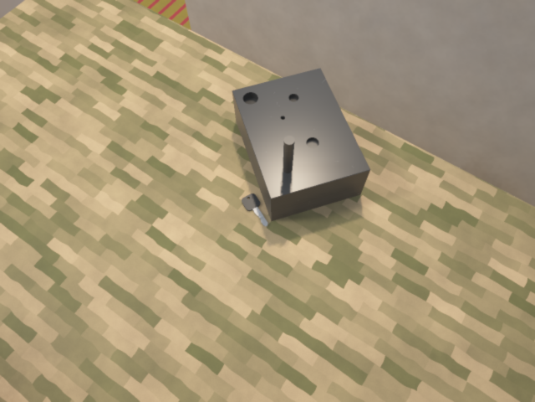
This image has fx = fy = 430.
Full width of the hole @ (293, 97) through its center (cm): 1.4
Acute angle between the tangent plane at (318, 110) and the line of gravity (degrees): 90
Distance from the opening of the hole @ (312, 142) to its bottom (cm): 0.6
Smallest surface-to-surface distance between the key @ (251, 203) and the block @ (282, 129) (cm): 0.5
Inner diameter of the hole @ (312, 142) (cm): 1.7
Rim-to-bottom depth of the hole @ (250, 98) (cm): 1.2
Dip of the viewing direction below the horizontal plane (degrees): 64
